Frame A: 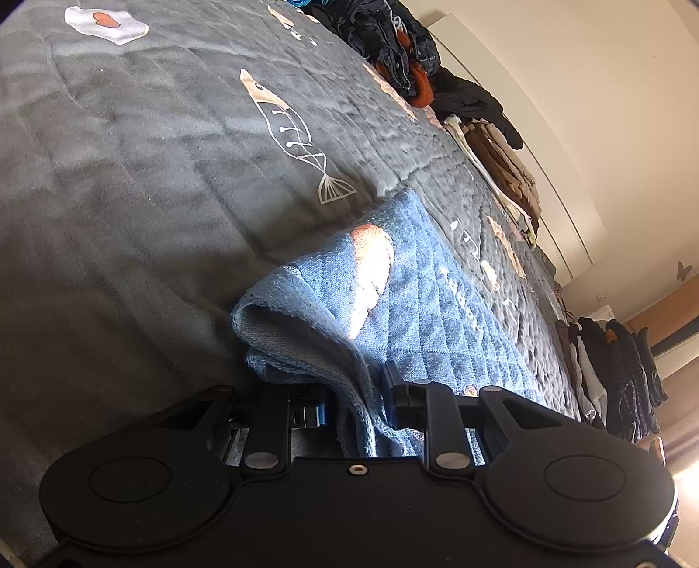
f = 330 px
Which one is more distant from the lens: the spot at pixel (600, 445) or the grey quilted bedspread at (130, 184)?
The grey quilted bedspread at (130, 184)
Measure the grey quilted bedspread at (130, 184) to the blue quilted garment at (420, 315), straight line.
16.4 cm
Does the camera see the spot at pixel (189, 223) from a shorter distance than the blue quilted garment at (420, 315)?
Yes
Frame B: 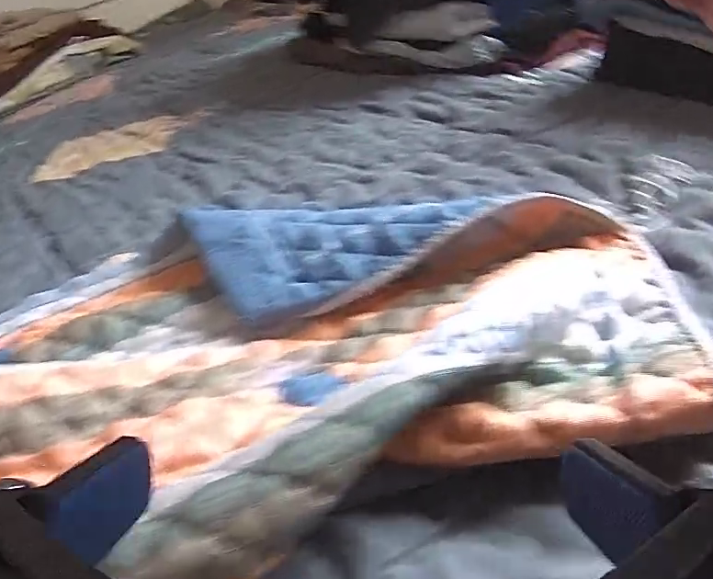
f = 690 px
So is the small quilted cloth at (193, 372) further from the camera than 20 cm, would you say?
Yes
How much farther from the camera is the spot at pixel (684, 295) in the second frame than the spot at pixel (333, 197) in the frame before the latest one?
11.3 cm
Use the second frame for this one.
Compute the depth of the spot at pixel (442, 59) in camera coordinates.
77.6 cm
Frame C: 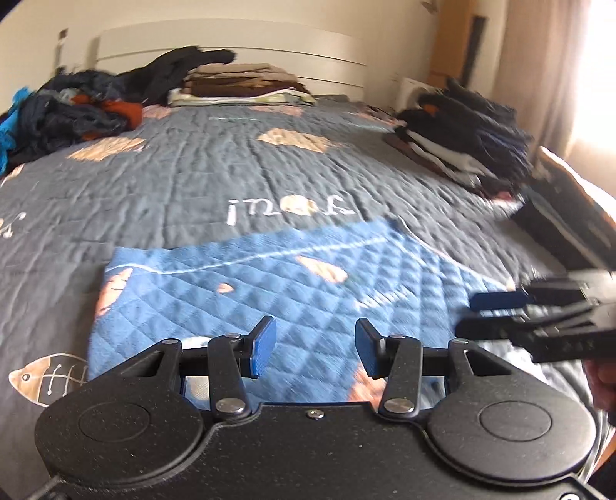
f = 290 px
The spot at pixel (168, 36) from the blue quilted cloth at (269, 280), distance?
173.3 cm
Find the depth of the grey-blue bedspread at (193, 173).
48.0 cm
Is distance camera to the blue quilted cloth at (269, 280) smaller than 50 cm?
Yes
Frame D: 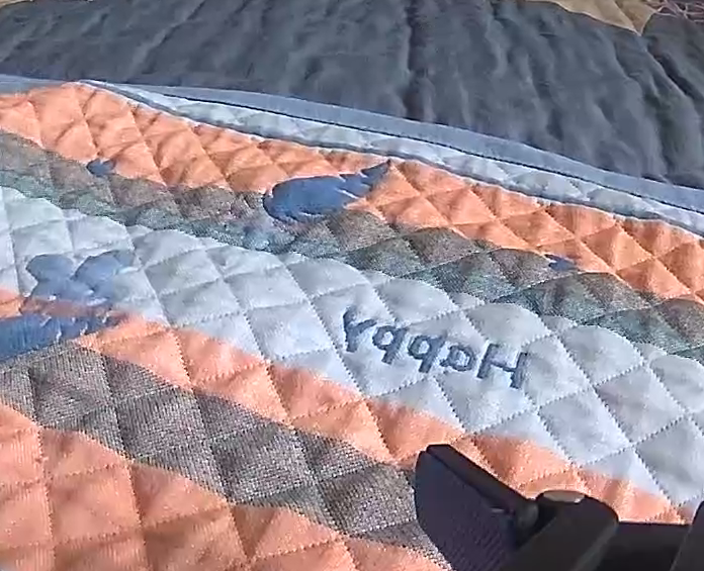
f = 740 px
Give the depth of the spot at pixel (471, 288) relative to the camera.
26.9 cm
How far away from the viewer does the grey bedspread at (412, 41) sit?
49.6 cm
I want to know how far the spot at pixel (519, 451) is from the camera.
21.4 cm
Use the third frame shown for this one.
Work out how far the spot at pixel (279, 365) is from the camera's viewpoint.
19.5 cm
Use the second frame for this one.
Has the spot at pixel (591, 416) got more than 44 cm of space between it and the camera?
No
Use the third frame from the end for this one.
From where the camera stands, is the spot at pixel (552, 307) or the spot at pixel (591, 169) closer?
The spot at pixel (552, 307)
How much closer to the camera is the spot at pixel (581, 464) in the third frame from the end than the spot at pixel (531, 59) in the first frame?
121.3 cm
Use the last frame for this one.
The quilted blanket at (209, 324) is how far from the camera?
25.2 cm
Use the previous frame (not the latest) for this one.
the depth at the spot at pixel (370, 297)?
27.8 cm
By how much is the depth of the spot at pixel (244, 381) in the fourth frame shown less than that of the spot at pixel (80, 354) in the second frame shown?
17.3 cm
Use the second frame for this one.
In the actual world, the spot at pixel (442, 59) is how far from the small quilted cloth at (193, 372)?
55.8 cm
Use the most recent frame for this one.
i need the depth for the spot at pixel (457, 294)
26.6 cm
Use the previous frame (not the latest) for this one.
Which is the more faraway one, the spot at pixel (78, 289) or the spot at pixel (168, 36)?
The spot at pixel (168, 36)
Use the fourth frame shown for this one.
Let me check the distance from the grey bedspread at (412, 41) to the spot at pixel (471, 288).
28.1 cm
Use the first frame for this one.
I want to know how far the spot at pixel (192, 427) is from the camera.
7.8 cm
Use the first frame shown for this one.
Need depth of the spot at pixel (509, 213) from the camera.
135.5 cm
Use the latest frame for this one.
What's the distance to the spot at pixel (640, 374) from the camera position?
23.9 cm
